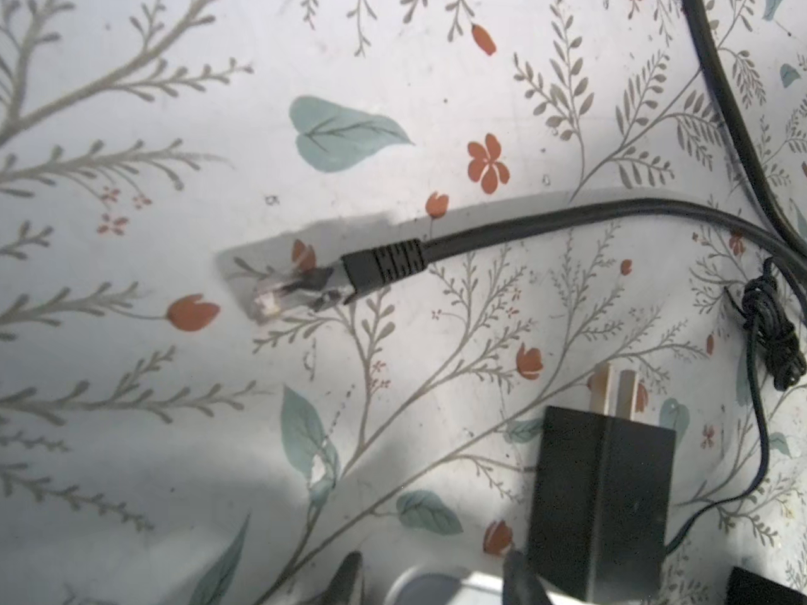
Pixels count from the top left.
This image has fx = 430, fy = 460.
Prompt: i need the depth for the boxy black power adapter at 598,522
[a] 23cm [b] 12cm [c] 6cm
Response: [b] 12cm

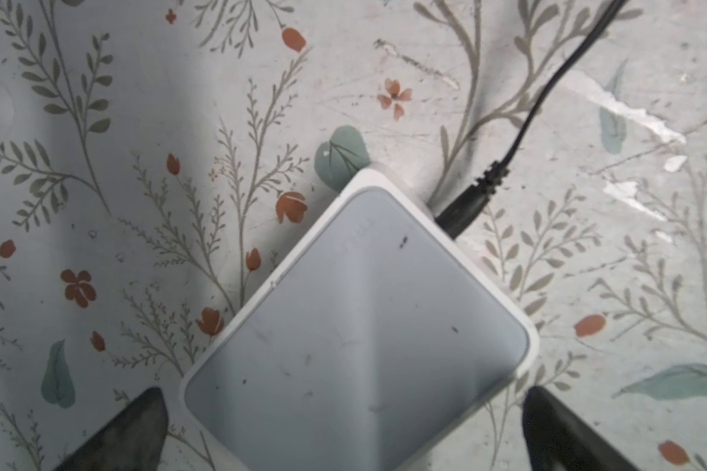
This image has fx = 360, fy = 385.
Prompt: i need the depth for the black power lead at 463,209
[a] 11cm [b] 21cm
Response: [a] 11cm

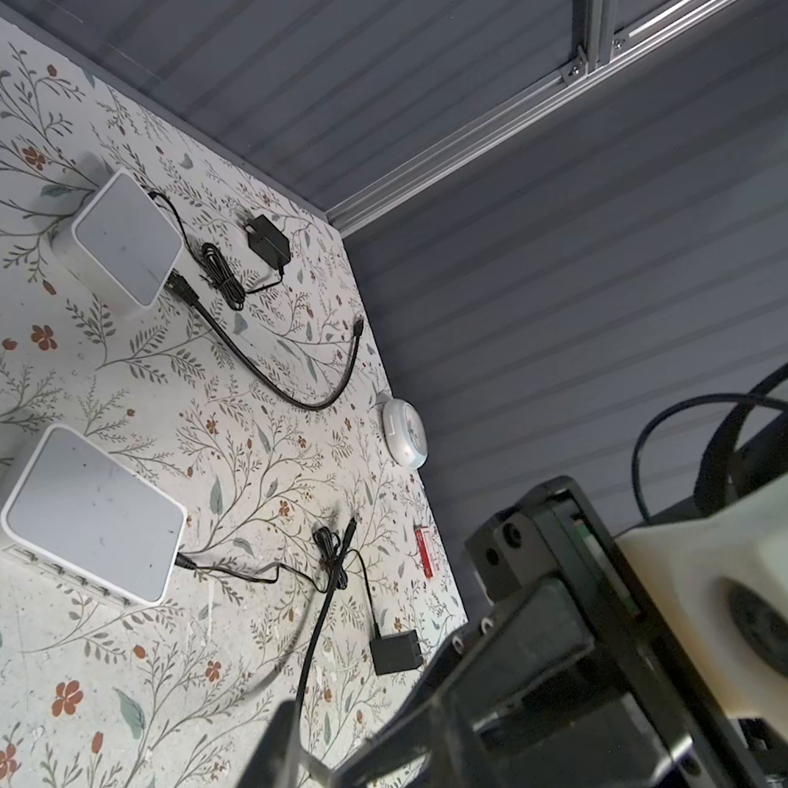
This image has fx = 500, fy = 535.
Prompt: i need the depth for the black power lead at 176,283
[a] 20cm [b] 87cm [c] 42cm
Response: [c] 42cm

